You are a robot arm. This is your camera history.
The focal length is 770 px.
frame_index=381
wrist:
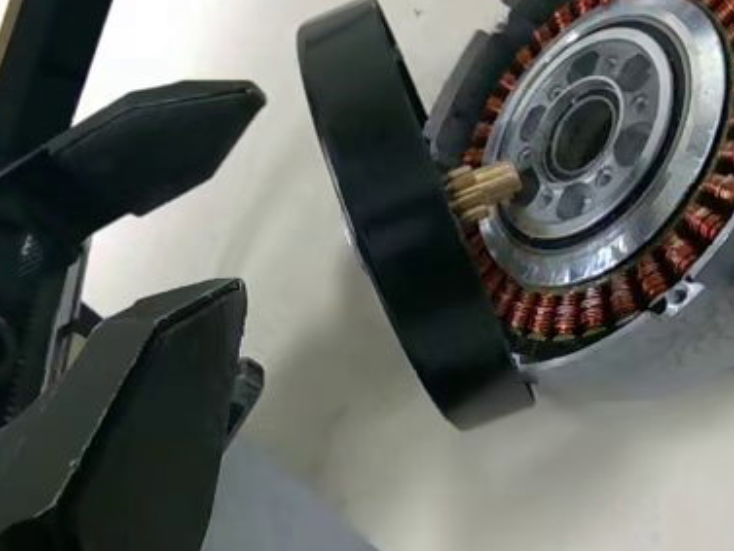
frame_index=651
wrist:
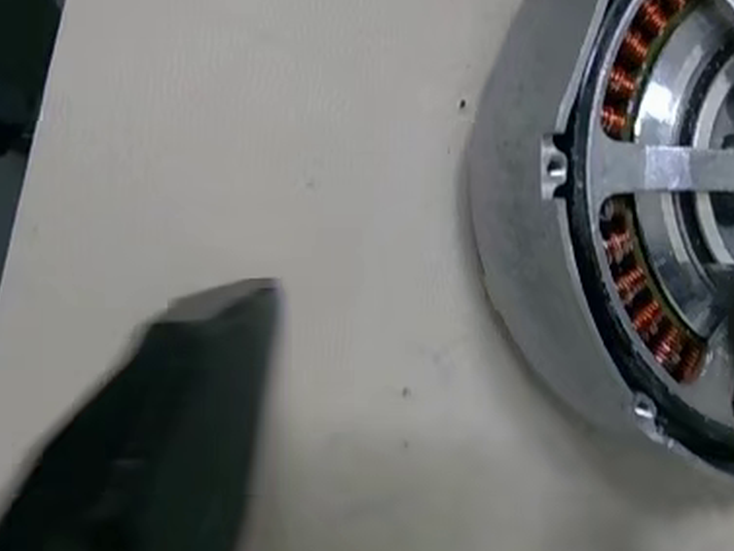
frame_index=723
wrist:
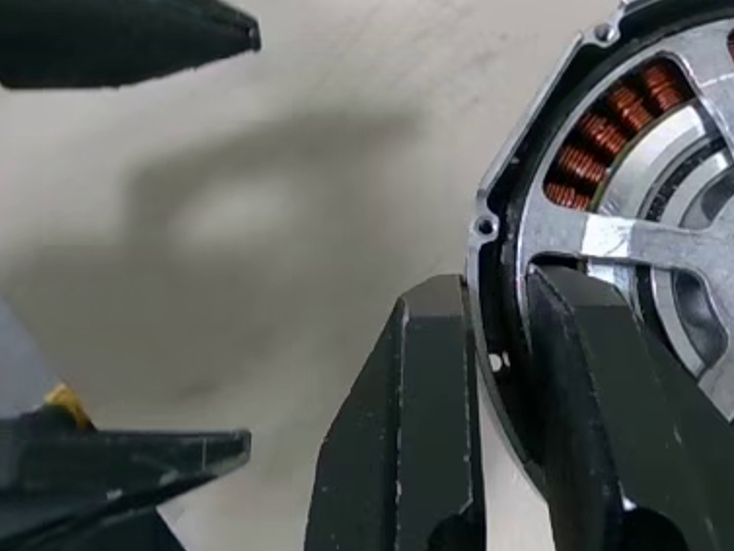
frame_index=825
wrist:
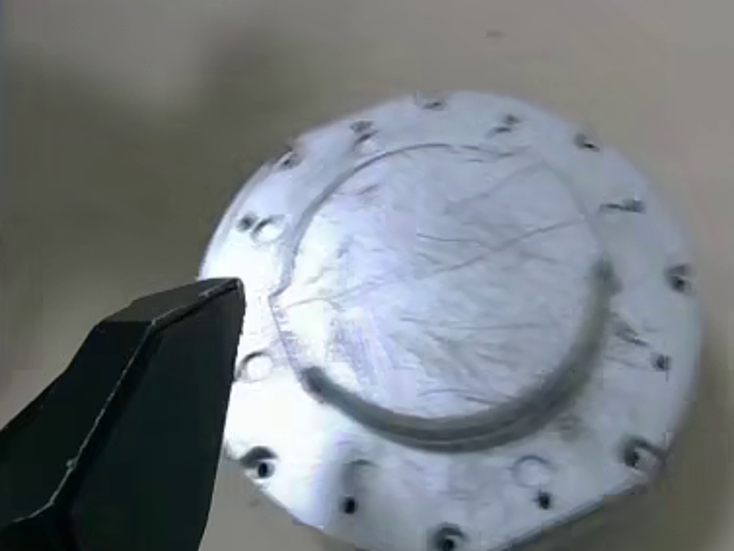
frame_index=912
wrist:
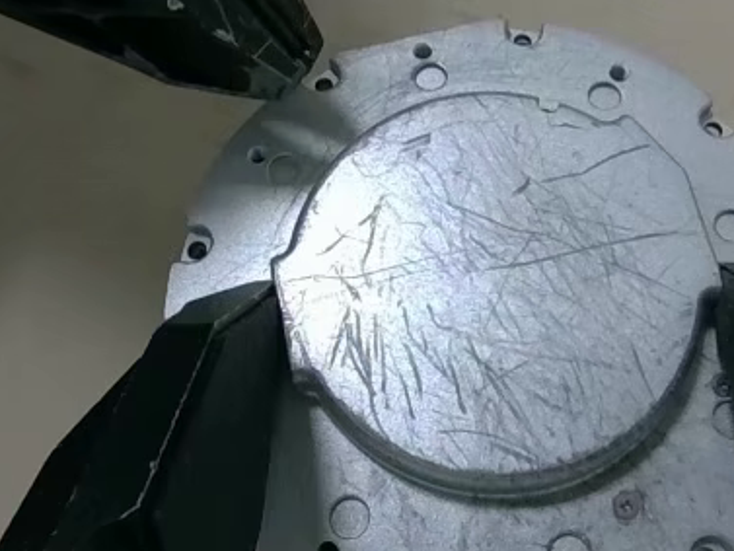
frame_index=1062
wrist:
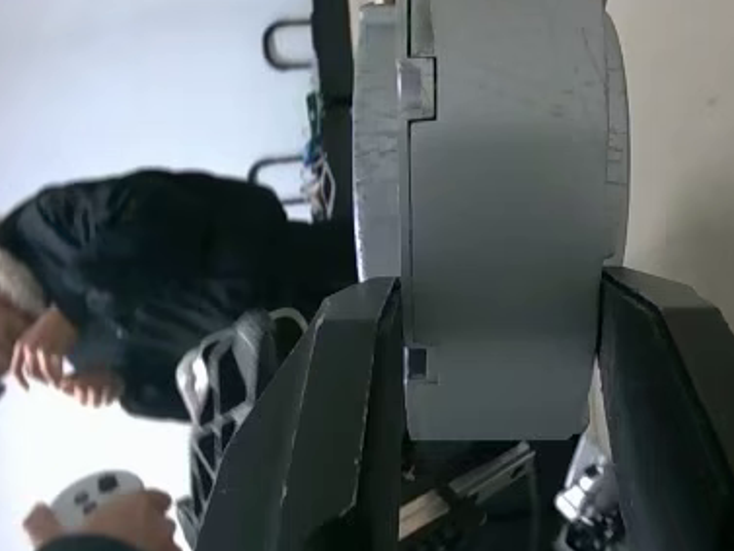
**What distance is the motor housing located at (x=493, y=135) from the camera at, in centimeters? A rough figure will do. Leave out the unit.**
9

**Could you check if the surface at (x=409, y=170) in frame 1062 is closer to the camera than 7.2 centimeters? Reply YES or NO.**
NO

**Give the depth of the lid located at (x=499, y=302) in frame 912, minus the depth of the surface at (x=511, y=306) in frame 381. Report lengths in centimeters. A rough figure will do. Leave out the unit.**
-4

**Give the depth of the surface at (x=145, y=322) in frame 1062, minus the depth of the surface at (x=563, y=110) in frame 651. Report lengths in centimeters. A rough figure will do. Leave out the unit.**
95

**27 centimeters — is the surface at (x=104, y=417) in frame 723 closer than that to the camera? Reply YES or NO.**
YES

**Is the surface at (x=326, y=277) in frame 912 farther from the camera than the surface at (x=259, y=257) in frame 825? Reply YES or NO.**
NO

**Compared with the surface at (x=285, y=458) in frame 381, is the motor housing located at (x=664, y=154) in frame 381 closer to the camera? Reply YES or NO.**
YES

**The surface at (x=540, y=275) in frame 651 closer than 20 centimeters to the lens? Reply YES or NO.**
YES

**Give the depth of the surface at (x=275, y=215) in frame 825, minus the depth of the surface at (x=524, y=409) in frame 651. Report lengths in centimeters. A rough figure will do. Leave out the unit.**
2

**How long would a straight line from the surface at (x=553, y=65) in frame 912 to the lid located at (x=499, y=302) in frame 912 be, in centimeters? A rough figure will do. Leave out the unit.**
4

